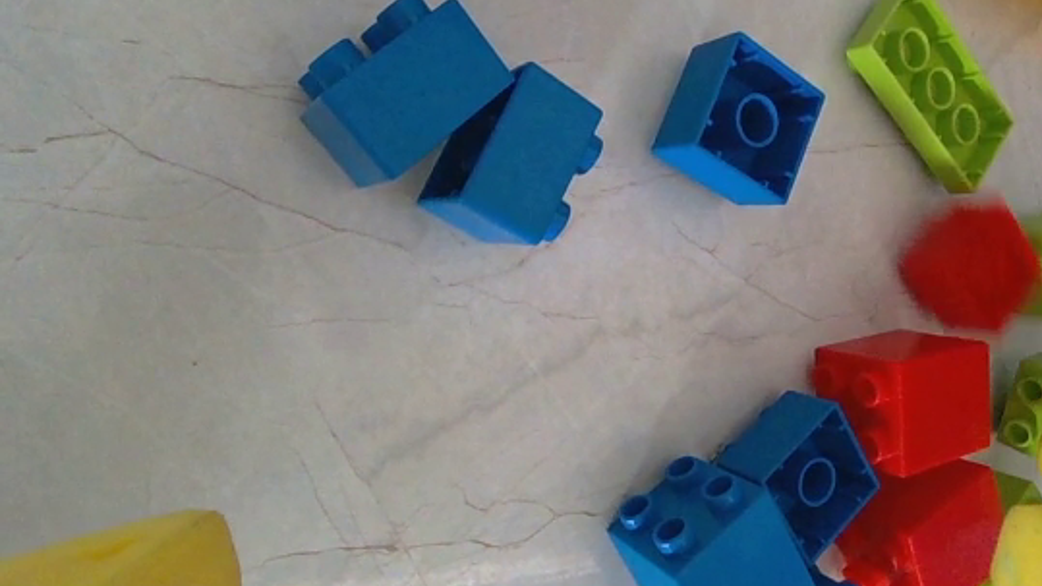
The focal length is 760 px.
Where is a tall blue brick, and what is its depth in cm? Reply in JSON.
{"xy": [383, 109], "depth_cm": 13.4}
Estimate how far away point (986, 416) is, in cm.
22.0
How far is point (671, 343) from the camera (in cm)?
20.3
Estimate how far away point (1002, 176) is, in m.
0.269
